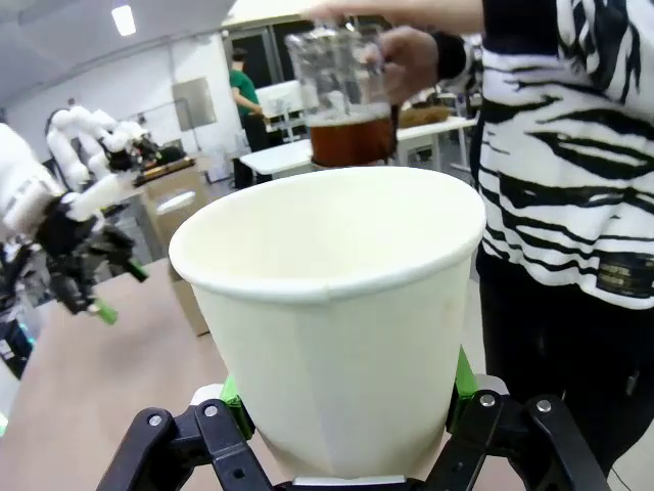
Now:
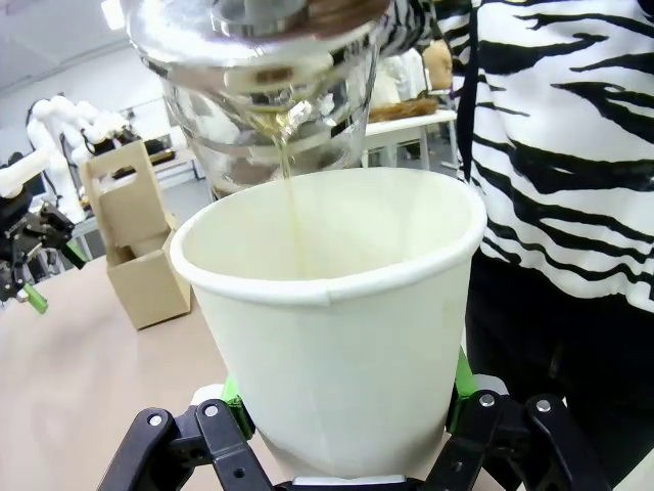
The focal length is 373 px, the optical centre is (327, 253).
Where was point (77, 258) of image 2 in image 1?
[139, 273]
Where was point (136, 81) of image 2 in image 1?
[147, 86]
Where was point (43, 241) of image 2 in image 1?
[107, 259]
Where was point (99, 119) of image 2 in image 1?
[119, 128]
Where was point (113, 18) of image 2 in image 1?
[124, 25]
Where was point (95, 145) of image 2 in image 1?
[113, 153]
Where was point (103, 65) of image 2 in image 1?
[113, 71]
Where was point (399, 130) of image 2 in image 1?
[413, 138]
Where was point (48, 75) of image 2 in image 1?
[58, 81]
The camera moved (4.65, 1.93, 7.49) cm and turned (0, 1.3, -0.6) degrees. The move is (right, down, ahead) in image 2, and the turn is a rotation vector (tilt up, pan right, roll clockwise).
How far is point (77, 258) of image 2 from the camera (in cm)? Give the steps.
In image 1: (139, 273)
Lens distortion: too large to triangulate
Depth ~ 41.7 cm
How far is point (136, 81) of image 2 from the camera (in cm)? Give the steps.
In image 1: (147, 86)
Lens distortion: too large to triangulate
Depth ~ 511.8 cm
